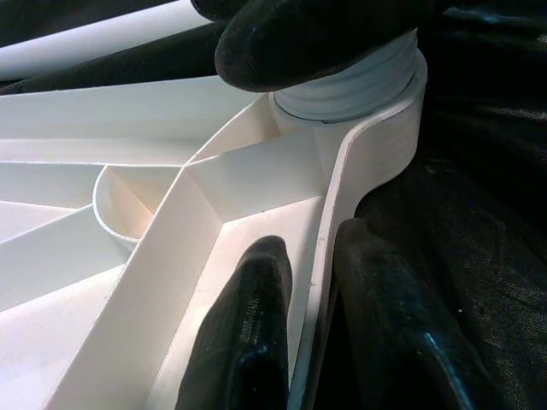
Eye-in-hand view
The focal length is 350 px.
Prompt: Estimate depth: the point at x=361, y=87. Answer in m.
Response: 0.112 m

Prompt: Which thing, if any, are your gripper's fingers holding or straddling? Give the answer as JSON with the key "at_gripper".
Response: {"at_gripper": "the outer wall of the white plastic piece, which is between the two lower fingers"}

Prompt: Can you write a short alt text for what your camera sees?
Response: Dark gripper fingers reach around the edge of a white, ribbed plastic piece lying on a black surface.

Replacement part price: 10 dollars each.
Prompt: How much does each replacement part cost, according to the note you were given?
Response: 10 dollars

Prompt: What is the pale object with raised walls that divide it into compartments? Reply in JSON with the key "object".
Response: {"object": "white molded plastic part with ribs"}

